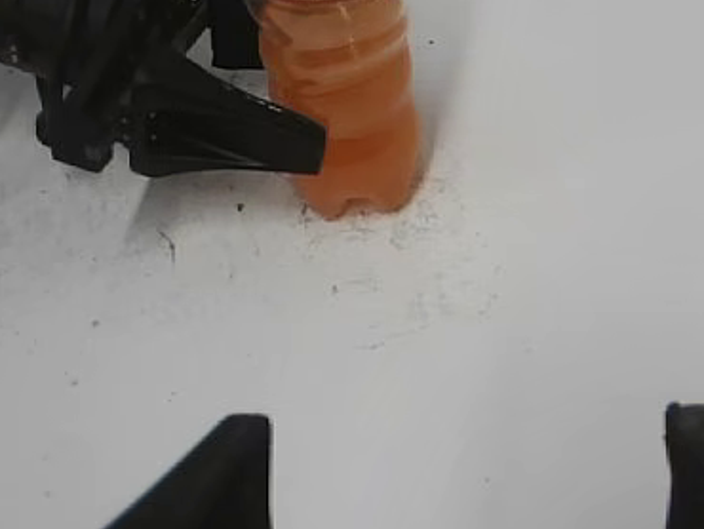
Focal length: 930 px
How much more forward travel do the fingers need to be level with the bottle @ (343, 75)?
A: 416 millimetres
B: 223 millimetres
B
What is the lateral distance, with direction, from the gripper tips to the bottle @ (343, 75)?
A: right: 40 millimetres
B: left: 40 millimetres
B
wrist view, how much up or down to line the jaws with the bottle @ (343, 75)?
up: 7 millimetres
